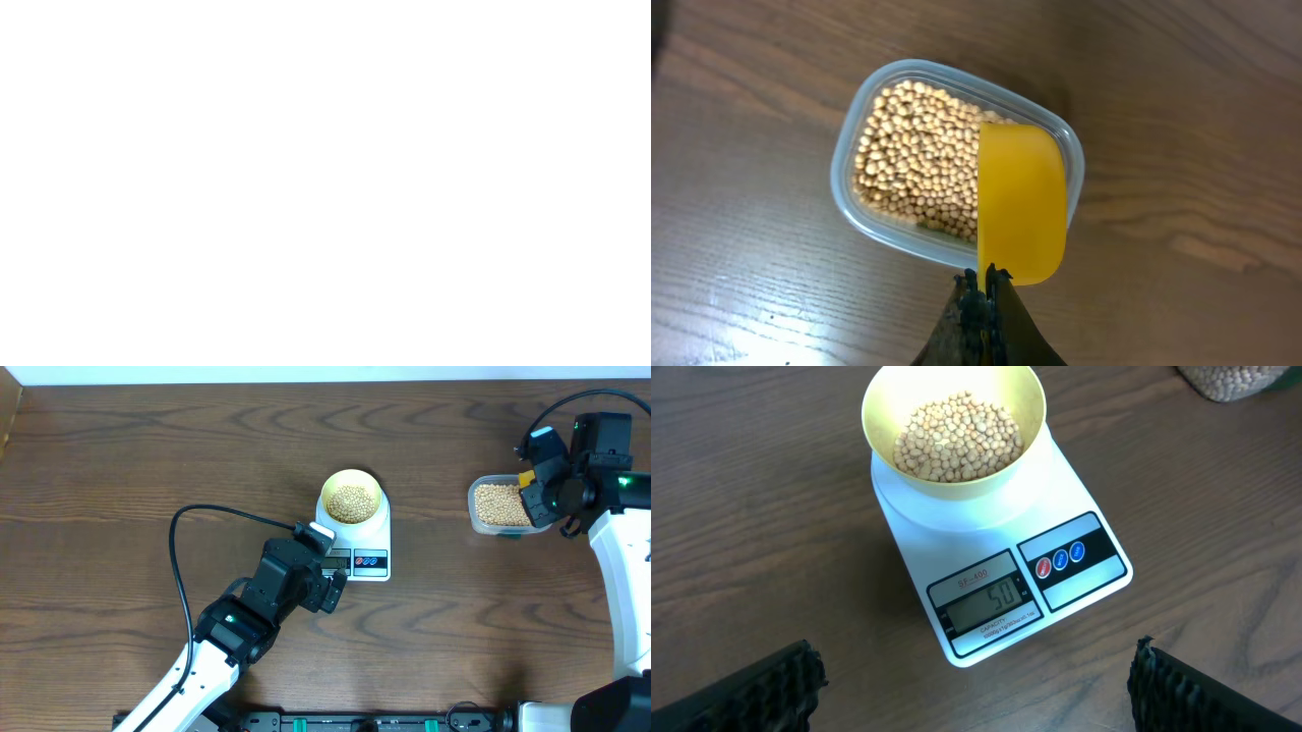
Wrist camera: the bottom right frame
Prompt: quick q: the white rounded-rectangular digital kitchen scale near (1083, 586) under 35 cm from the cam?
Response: yes

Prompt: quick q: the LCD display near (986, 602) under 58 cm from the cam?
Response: yes

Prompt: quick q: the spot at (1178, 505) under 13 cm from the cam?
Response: no

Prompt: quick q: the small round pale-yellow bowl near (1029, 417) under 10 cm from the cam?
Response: no

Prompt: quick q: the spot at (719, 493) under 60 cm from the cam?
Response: yes

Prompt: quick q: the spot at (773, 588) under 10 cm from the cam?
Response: no

